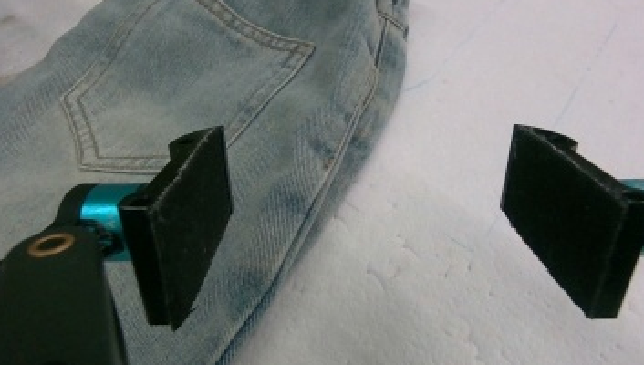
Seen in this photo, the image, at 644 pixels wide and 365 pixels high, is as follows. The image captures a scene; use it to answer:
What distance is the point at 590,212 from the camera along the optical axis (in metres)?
0.075

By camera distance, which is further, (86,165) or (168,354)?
(86,165)

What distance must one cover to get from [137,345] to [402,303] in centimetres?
9.9

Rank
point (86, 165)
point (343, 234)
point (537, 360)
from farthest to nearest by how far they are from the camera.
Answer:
point (86, 165) → point (343, 234) → point (537, 360)

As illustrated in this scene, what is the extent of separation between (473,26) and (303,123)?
6.12 inches

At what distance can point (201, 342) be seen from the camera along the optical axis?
5.90 inches

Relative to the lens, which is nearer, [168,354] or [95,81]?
[168,354]

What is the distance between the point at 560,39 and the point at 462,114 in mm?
98

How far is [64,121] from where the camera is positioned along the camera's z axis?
21.1cm

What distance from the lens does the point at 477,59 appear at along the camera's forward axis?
0.237 meters

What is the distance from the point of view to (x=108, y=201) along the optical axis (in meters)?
0.083

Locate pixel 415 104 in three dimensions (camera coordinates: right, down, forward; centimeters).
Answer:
(5.2, -4.3, 21.8)

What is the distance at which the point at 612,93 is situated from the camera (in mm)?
214

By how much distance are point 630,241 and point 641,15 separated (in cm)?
27.2

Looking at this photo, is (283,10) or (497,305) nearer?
(497,305)

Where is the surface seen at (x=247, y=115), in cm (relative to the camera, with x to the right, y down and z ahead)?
(-3.6, -3.2, 19.3)

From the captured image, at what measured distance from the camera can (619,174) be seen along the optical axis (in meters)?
0.183

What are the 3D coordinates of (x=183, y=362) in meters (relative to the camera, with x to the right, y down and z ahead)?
(-0.050, 0.065, 0.147)

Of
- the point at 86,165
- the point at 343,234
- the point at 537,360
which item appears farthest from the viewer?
the point at 86,165

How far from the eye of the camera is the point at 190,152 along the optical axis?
9.1 centimetres

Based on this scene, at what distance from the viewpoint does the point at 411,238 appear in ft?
0.568

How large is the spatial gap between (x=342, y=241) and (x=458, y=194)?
60mm

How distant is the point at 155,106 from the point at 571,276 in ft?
0.656
